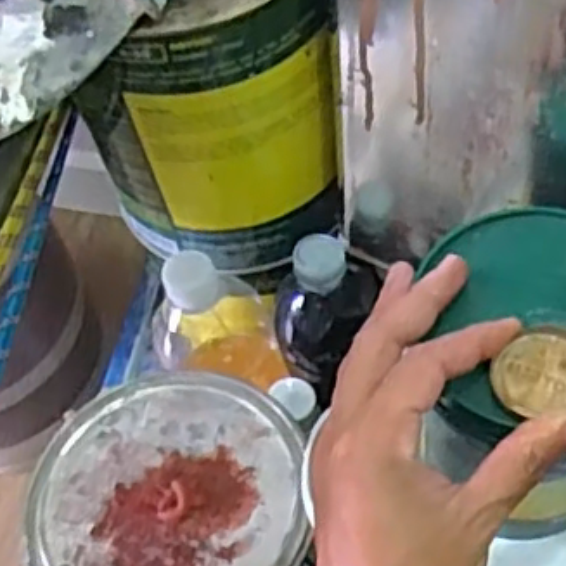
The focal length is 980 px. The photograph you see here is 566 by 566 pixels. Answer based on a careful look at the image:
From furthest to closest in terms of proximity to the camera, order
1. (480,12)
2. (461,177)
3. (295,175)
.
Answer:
(295,175) → (461,177) → (480,12)

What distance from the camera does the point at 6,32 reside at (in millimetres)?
454

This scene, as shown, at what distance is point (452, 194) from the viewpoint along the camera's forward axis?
493 millimetres

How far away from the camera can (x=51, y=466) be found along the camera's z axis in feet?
1.80

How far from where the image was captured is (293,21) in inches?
18.96

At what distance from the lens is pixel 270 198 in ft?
1.94

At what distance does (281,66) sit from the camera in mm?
500

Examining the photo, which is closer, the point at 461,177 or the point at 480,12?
the point at 480,12

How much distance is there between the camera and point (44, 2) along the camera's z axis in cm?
46.0

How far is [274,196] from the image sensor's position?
59.0 centimetres

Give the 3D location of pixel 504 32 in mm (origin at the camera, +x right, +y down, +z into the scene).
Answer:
(92, -103, 404)

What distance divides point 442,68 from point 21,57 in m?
0.19

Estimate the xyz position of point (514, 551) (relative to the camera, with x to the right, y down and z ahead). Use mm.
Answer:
(117, 136, 478)

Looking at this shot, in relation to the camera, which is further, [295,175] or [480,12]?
[295,175]

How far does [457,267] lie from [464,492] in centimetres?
9.9

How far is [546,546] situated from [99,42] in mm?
320

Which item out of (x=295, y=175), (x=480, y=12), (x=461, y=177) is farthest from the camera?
(x=295, y=175)

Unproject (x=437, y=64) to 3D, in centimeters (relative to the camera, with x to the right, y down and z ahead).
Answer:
(6.9, -9.7, 43.7)

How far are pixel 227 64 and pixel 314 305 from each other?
0.17 meters

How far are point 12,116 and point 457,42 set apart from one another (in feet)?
0.64

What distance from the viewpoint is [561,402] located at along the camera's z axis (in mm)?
375
